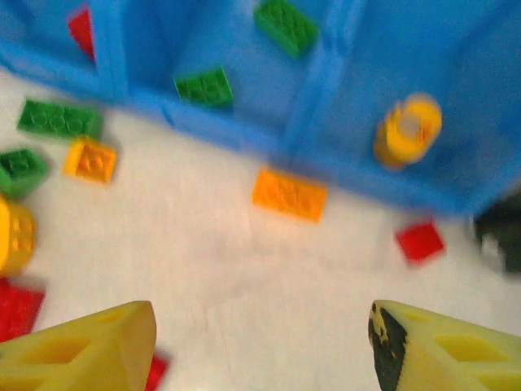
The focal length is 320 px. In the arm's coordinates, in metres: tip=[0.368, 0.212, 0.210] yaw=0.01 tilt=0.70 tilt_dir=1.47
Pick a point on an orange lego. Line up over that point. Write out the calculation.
Orange lego: at (290, 195)
Going straight down, the gripper lands at: (241, 289)
Offset right in the picture ≈ 0.043 m
Offset up in the picture ≈ 0.081 m
Picture right, in the arm's axes = (cos(yaw), sin(yaw)) = (cos(0.01), sin(0.01)) = (1.000, 0.010)
Picture up, in the arm's axes = (-sin(yaw), cos(yaw)) = (-0.010, 1.000)
Move = offset right · picture right + offset up · picture up = 0.043 · (1.000, 0.010) + 0.081 · (-0.010, 1.000) = (0.042, 0.081) m
New position = tip + move = (0.368, 0.212) + (0.042, 0.081) = (0.410, 0.293) m
Length of the move = √(0.042² + 0.081²) = 0.091 m
Lined up before moving (within 0.02 m)? 0.091 ≥ 0.02, so no
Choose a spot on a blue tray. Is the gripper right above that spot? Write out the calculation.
Blue tray: at (306, 113)
Going straight down, the gripper lands at: (241, 289)
Offset right in the picture ≈ 0.043 m
Offset up in the picture ≈ 0.122 m
Picture right, in the arm's axes = (cos(yaw), sin(yaw)) = (cos(0.01), sin(0.01)) = (1.000, 0.010)
Picture up, in the arm's axes = (-sin(yaw), cos(yaw)) = (-0.010, 1.000)
Move = offset right · picture right + offset up · picture up = 0.043 · (1.000, 0.010) + 0.122 · (-0.010, 1.000) = (0.042, 0.122) m
New position = tip + move = (0.368, 0.212) + (0.042, 0.122) = (0.410, 0.334) m
Length of the move = √(0.042² + 0.122²) = 0.129 m
Lined up (within 0.02 m)? 0.129 ≥ 0.02, so no
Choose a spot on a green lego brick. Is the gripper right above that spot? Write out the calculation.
Green lego brick: at (47, 120)
Going straight down, the gripper lands at: (241, 289)
Offset right in the picture ≈ -0.176 m
Offset up in the picture ≈ 0.151 m
Picture right, in the arm's axes = (cos(yaw), sin(yaw)) = (cos(0.01), sin(0.01)) = (1.000, 0.010)
Picture up, in the arm's axes = (-sin(yaw), cos(yaw)) = (-0.010, 1.000)
Move = offset right · picture right + offset up · picture up = -0.176 · (1.000, 0.010) + 0.151 · (-0.010, 1.000) = (-0.178, 0.149) m
New position = tip + move = (0.368, 0.212) + (-0.178, 0.149) = (0.190, 0.361) m
Length of the move = √((-0.178)² + 0.149²) = 0.232 m
Lined up (within 0.02 m)? 0.232 ≥ 0.02, so no
